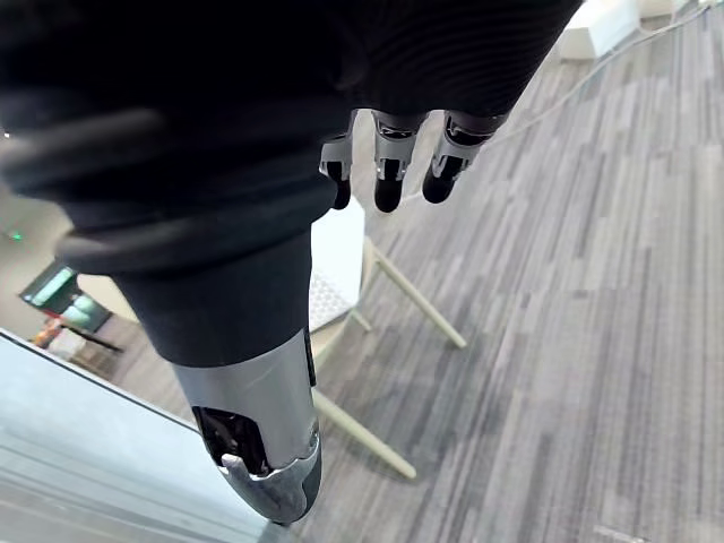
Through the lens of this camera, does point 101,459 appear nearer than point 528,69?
No

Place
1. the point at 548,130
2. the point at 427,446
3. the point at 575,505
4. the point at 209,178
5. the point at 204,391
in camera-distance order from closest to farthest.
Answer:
the point at 209,178
the point at 204,391
the point at 575,505
the point at 427,446
the point at 548,130

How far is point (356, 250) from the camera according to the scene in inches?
26.23

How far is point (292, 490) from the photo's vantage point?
0.090m

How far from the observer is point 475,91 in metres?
0.087

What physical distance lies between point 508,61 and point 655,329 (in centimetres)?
84.0

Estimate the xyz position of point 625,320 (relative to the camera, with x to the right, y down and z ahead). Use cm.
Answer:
(57.7, 7.8, 72.5)

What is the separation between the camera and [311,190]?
0.063m

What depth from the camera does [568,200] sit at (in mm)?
1068

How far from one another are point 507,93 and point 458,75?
2.1cm

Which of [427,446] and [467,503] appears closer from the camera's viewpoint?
[467,503]

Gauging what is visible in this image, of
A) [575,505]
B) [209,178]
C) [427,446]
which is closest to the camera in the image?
[209,178]

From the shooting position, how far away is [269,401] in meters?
0.075

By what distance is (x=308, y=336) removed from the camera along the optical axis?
8.3cm

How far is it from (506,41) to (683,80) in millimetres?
1587

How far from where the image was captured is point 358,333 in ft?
4.161

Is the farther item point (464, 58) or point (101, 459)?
point (101, 459)

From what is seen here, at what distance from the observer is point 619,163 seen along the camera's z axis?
103.8cm

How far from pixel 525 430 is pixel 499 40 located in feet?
2.590

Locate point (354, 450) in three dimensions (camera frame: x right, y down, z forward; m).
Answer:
(0.006, 0.453, 0.933)

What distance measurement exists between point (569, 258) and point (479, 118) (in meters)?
0.976

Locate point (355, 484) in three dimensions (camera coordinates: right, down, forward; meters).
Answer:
(0.009, 0.503, 0.860)
